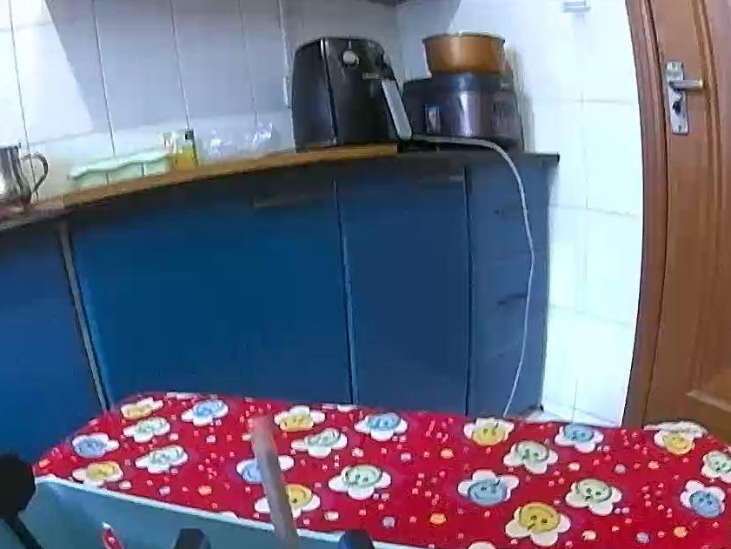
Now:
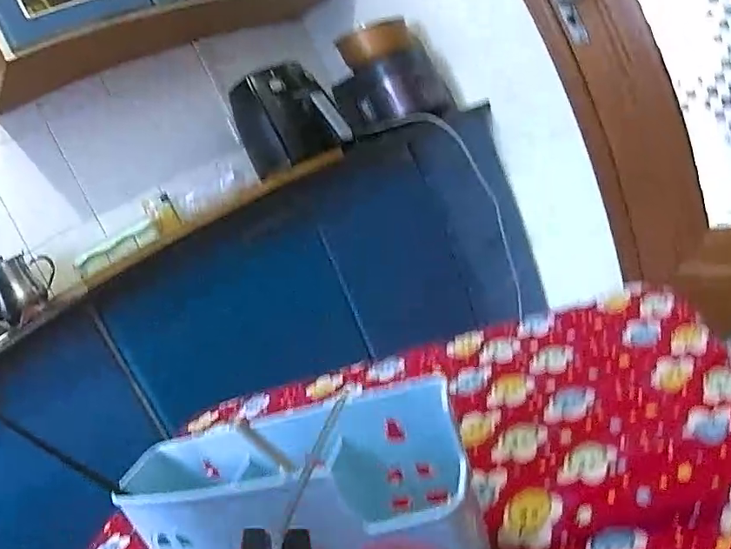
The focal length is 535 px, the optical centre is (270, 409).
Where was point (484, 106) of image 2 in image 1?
[552, 158]
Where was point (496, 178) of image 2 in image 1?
[538, 234]
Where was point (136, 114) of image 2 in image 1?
[191, 39]
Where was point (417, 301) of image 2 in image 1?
[418, 333]
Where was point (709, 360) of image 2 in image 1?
out of view
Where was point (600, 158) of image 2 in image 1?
[652, 254]
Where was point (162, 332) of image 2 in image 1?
[132, 280]
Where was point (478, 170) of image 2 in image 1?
[527, 220]
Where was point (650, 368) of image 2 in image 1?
out of view
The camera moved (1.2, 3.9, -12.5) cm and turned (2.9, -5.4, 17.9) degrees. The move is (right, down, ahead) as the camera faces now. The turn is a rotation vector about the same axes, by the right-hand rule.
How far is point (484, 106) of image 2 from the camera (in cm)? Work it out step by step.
Match in image 1: (552, 158)
Lens distortion: too large to triangulate
Estimated depth: about 127.6 cm
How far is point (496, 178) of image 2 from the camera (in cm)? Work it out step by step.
Match in image 1: (538, 234)
Lens distortion: too large to triangulate
Estimated depth: about 134.3 cm
